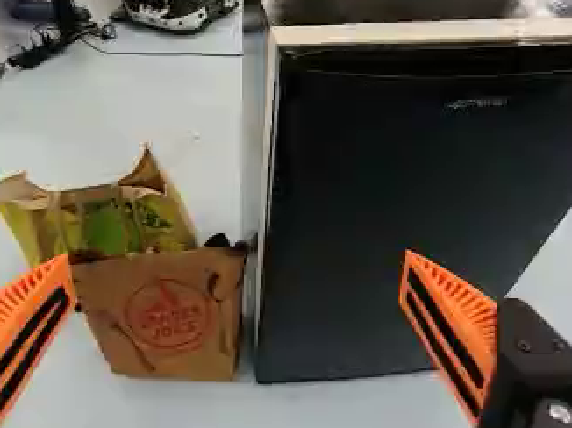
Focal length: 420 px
Prompt: From this photo, how wide is the brown bag? Report lengths in meters. Leave out the unit.
Response: 0.321

Prompt: I want to know how far the brown bag is from the camera. Report lengths in meters. Leave out the unit.
Response: 0.896

Prompt: Please tell me the depth of the fridge as seen from the camera. Report lengths in meters. Leave out the unit.
Response: 0.595

